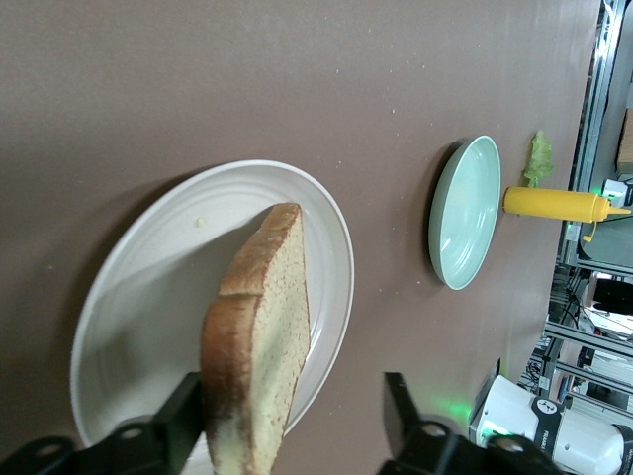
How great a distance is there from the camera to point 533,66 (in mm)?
678

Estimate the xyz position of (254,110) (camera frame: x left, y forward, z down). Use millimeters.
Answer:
(41, 243, -83)

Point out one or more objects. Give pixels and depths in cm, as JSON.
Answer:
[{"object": "slice", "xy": [262, 337], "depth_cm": 15.3}, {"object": "plate", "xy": [169, 287], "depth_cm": 21.1}]

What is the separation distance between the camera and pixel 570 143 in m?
1.111

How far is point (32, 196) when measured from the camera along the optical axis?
0.534 feet

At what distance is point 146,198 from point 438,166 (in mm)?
353

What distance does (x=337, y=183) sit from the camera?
319 mm

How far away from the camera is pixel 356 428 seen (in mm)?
427

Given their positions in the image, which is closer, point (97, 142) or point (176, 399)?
point (176, 399)

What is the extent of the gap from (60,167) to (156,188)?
0.148 ft

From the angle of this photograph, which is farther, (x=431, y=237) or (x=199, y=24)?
(x=431, y=237)

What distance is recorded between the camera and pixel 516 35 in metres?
0.581

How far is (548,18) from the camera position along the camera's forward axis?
2.269 ft

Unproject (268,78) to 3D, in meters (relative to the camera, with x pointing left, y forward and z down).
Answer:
(0.033, 0.246, -0.105)

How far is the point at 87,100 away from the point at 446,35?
1.236ft

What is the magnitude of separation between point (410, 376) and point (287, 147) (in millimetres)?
381

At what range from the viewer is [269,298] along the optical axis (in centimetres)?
16.4

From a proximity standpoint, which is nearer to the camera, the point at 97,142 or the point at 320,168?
the point at 97,142
